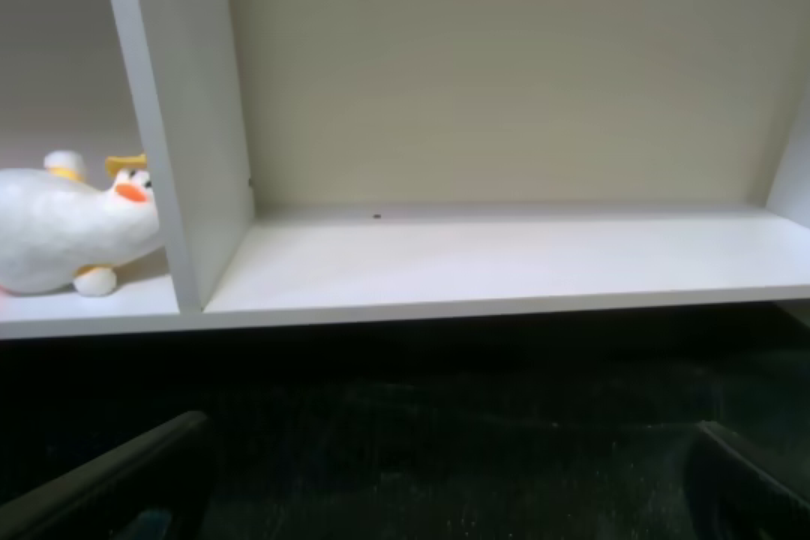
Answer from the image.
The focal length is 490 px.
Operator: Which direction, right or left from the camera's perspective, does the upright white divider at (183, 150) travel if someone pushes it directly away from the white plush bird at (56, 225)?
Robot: right
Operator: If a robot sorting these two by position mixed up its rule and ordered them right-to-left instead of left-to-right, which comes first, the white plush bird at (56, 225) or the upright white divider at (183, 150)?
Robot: the upright white divider
